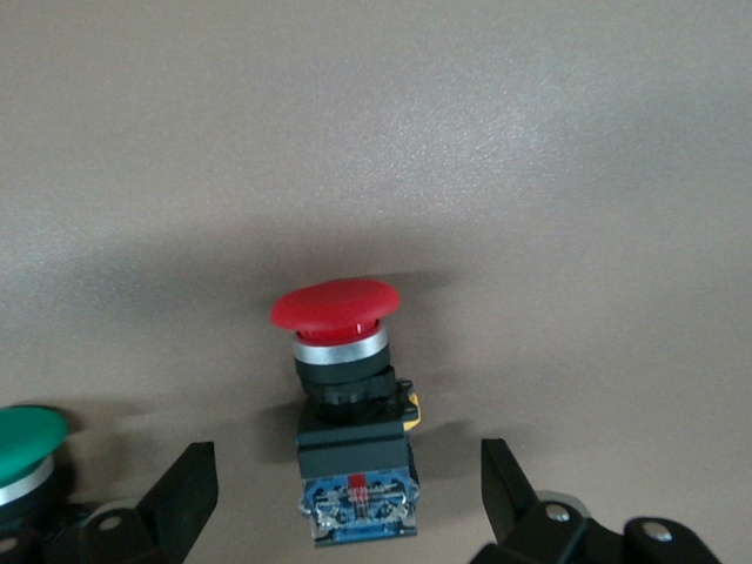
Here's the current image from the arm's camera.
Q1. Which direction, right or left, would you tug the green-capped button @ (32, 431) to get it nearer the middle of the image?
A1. right

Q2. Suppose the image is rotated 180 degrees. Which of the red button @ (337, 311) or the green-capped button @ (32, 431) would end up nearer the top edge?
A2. the green-capped button

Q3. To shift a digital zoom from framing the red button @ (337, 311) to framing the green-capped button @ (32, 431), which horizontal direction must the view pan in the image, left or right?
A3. left

